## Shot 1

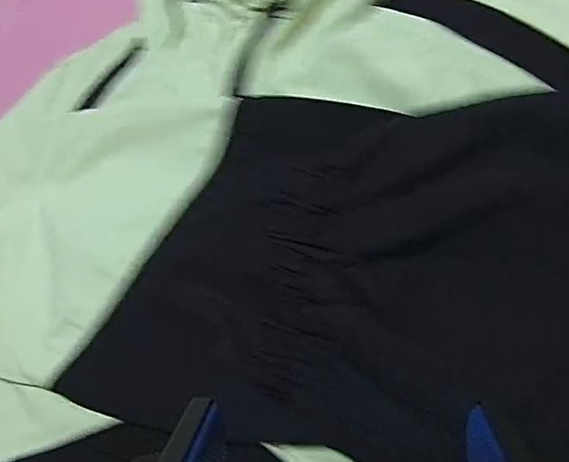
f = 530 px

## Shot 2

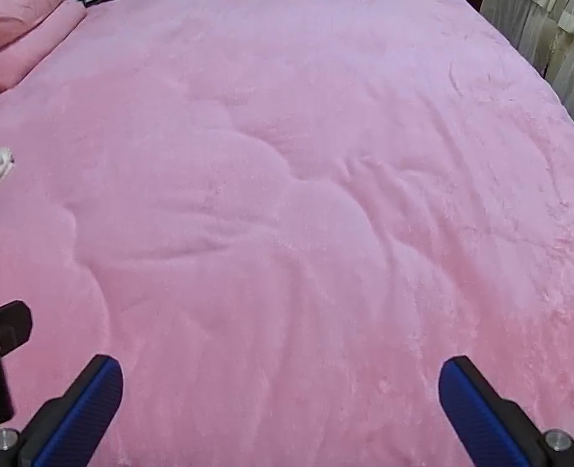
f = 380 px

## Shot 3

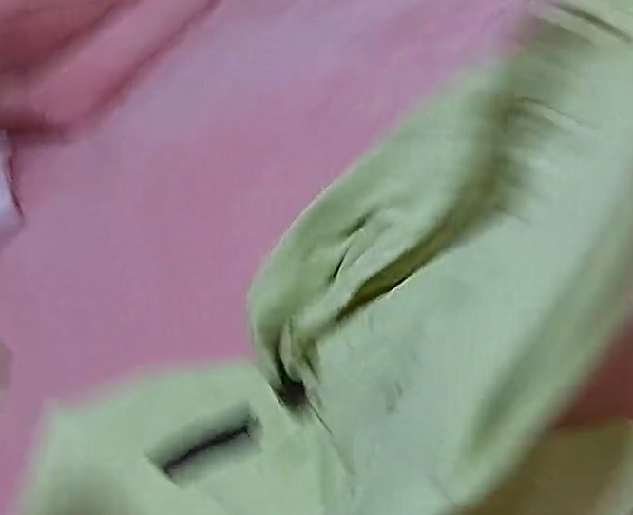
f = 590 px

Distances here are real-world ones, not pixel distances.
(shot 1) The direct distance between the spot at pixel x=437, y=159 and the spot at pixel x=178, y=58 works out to 0.200 m.
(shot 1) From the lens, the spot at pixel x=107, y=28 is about 0.425 m away.
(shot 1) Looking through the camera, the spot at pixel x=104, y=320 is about 0.286 m away.
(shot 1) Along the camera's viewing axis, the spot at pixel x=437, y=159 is 0.233 m out.
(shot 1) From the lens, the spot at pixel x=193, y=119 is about 0.315 m away.
